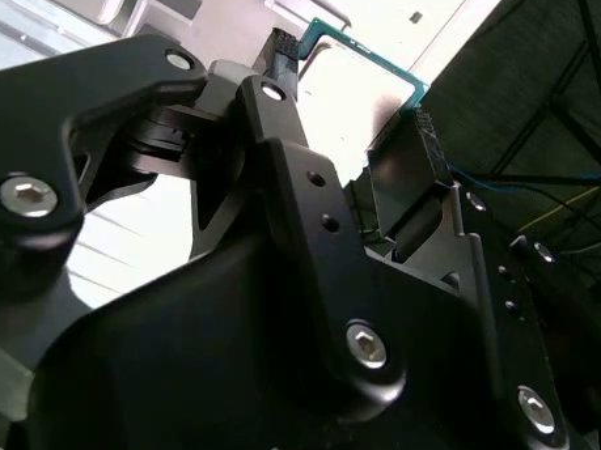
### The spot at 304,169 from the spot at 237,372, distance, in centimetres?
3.9 centimetres.

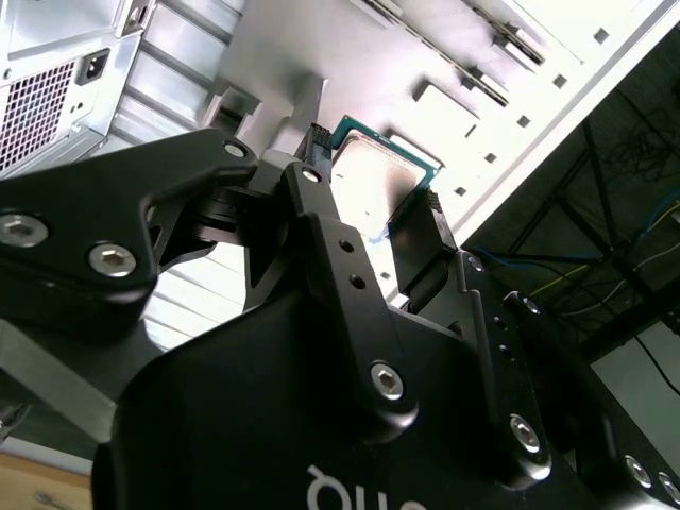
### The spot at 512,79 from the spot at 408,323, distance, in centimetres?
31.1 centimetres.

